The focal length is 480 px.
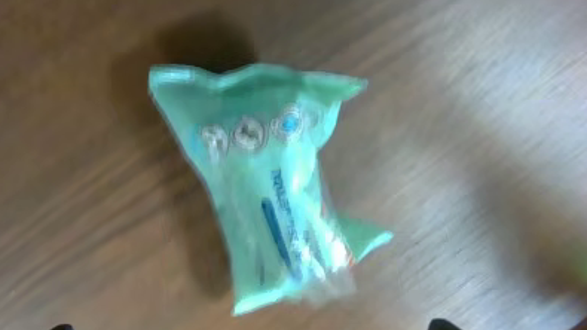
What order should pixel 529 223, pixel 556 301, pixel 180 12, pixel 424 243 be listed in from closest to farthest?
pixel 180 12, pixel 424 243, pixel 529 223, pixel 556 301

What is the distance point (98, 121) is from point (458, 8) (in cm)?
17.9

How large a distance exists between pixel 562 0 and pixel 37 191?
27.9 centimetres

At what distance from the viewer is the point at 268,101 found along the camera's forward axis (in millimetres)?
179

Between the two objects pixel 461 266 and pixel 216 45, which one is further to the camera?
pixel 461 266

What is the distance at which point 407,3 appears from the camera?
0.234m

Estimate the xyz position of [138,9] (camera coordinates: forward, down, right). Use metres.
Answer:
(0.189, -0.062, -0.062)

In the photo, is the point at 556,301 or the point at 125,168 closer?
the point at 125,168

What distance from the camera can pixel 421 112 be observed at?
0.258 meters

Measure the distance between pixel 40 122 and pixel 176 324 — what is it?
121 mm

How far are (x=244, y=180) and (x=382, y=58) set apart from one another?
10.0cm

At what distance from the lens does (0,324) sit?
207 mm

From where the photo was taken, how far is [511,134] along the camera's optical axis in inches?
11.32

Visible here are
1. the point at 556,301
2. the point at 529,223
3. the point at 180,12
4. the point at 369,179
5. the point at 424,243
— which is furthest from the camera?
the point at 556,301

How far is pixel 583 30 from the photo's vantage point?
0.926 ft

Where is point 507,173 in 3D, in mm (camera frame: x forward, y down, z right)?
(297, 5, 126)

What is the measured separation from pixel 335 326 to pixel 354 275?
0.034 metres

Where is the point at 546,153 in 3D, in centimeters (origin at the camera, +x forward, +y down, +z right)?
(30.3, -0.6, 15.2)

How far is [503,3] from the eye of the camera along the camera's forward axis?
255 millimetres

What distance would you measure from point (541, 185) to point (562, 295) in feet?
0.334

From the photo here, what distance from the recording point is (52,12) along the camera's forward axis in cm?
17.7

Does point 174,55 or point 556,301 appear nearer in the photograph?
point 174,55

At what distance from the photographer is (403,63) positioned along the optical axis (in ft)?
0.801
